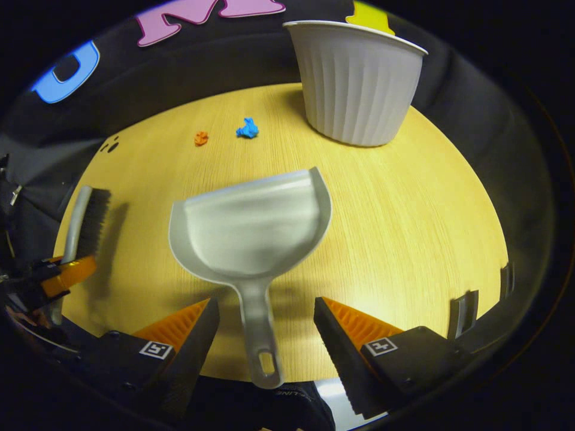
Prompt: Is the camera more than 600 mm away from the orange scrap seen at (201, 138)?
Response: no

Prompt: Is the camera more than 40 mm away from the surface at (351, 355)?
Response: yes

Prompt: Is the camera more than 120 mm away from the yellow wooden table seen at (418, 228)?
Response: yes

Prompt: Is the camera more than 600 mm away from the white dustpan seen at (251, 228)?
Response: no

